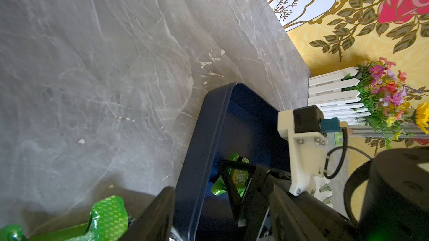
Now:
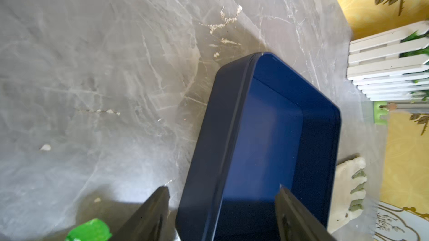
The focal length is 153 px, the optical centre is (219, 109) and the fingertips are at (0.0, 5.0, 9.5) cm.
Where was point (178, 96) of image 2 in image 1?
[176, 111]
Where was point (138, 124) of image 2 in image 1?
[146, 130]
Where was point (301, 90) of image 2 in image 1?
[268, 112]
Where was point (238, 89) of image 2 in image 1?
[221, 106]
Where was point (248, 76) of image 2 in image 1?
[227, 98]
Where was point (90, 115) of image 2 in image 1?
[114, 120]
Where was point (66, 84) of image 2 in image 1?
[101, 98]
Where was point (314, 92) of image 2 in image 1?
[276, 113]
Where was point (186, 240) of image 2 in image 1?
[178, 226]
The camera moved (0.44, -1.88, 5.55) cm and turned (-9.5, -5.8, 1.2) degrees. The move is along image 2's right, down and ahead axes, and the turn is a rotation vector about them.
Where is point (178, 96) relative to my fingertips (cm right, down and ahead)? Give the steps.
In image 1: (176, 111)
Lens distortion: small
Corrected for the turn = (176, 111) rotated by (9.5, 5.8, -1.2) degrees = (192, 86)
Parallax in x = 192 - 178 = 14 px
Pixels from centre = 192 - 219 = -27 px
Depth = (focal length * move right - pixels from centre * move ahead) / parallax = (153 * 0.44 - (-27) * 5.55) / 14 = (67.32 - (-149.85)) / 14 = 217.17 / 14 = 15.5 cm
Right of the camera = (x - centre x) * depth / focal length = (178 - 219) * 15.5 / 153 = -4.2 cm
Down from the camera = (y - centre y) * depth / focal length = (96 - 109) * 15.5 / 153 = -1.3 cm
Offset = (right, down, depth) - fingertips = (-4.2, -1.3, 15.5) - (0.0, 5.0, 9.5) = (-4.2, -6.3, 6.0) cm
Between the fingers? no
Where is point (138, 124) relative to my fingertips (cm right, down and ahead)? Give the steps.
In image 1: (146, 130)
Lens distortion: small
Corrected for the turn = (146, 130) rotated by (9.5, 5.8, -1.2) degrees = (165, 105)
Parallax in x = 165 - 138 = 27 px
Pixels from centre = 165 - 219 = -54 px
Depth = (focal length * move right - pixels from centre * move ahead) / parallax = (153 * 0.44 - (-54) * 5.55) / 27 = (67.32 - (-299.7)) / 27 = 367.02 / 27 = 13.6 cm
Right of the camera = (x - centre x) * depth / focal length = (138 - 219) * 13.6 / 153 = -7.2 cm
Down from the camera = (y - centre y) * depth / focal length = (124 - 109) * 13.6 / 153 = 1.3 cm
Offset = (right, down, depth) - fingertips = (-7.2, 1.3, 13.6) - (0.0, 5.0, 9.5) = (-7.2, -3.7, 4.1) cm
Between the fingers? no
